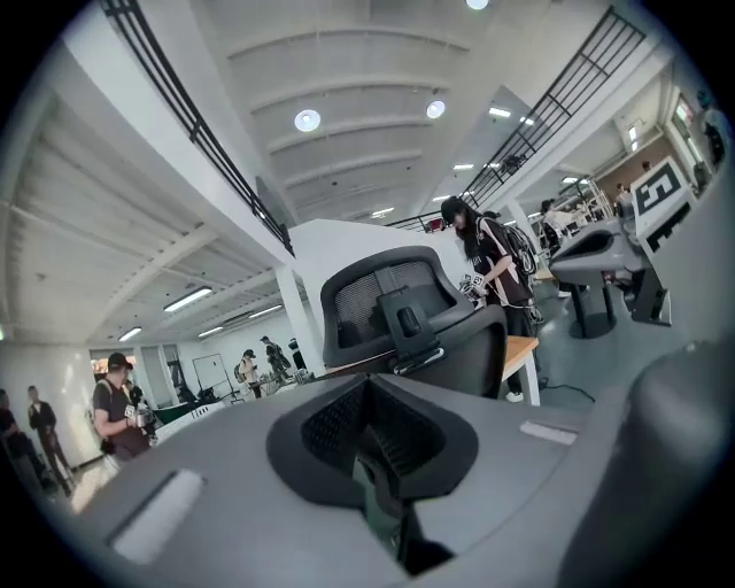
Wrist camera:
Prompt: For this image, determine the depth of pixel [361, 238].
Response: Pixel [361, 238] sits about 3810 millimetres away.

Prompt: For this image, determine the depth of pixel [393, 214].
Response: Pixel [393, 214] sits about 9199 millimetres away.

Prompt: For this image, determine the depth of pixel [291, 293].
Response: Pixel [291, 293] sits about 2708 millimetres away.

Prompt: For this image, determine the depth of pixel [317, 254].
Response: Pixel [317, 254] sits about 3675 millimetres away.

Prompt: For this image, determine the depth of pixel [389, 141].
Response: Pixel [389, 141] sits about 4771 millimetres away.

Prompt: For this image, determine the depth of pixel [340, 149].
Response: Pixel [340, 149] sits about 4546 millimetres away.

